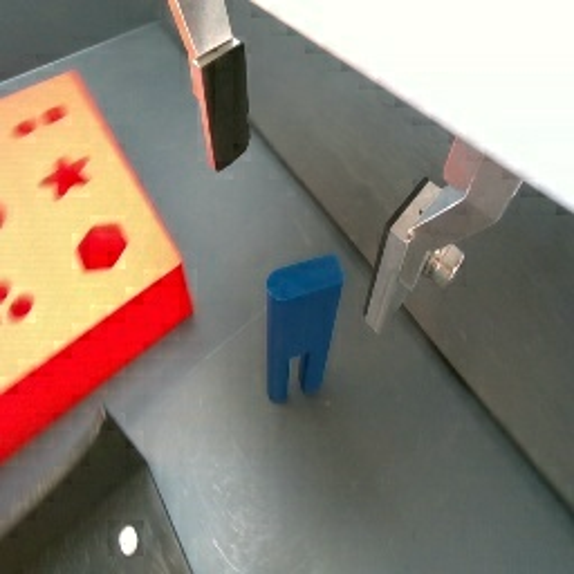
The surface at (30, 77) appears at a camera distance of 42.5 centimeters.
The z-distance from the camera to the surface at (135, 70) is 43.8 centimeters.
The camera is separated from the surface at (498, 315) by 24.4 centimeters.
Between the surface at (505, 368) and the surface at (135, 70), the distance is 46.4 centimeters.
